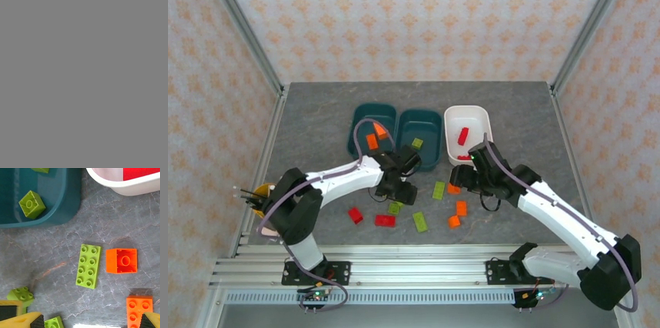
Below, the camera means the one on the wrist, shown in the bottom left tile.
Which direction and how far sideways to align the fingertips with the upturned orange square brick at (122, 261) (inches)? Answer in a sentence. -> The sideways correction needed to align the end effector with the upturned orange square brick at (122, 261) is 1.6 inches right.
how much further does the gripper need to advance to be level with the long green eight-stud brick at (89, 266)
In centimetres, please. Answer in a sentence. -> Along where the gripper points, the separation between its tips and the long green eight-stud brick at (89, 266) is 14.1 centimetres.
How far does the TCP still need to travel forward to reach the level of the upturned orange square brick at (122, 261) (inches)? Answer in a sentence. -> The along-axis distance from the fingertips to the upturned orange square brick at (122, 261) works out to 4.7 inches.
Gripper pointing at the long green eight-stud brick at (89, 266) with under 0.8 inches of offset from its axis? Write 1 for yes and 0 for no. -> 0
